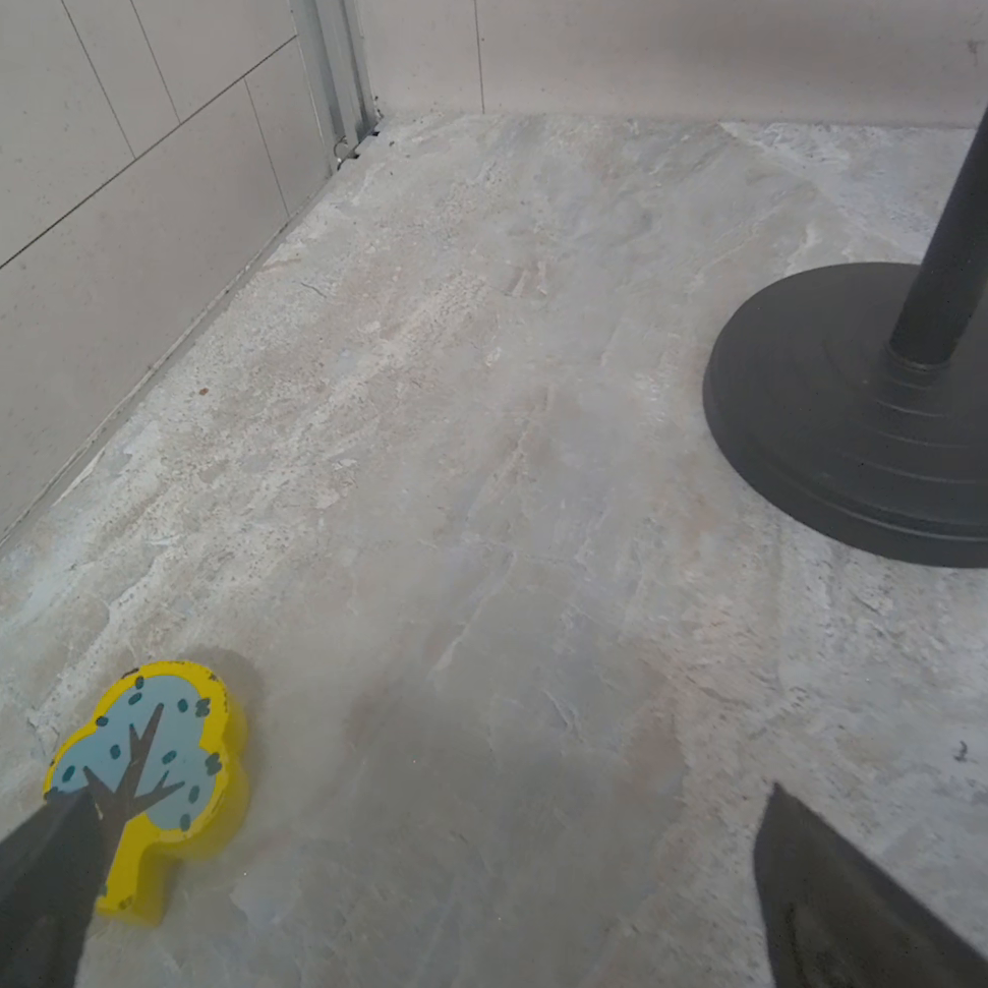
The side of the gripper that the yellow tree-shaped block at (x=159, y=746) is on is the left.
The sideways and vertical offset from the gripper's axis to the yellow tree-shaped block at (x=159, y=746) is 6.8 centimetres to the left and 5.8 centimetres down.
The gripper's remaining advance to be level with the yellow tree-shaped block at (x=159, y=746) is 5.8 centimetres.
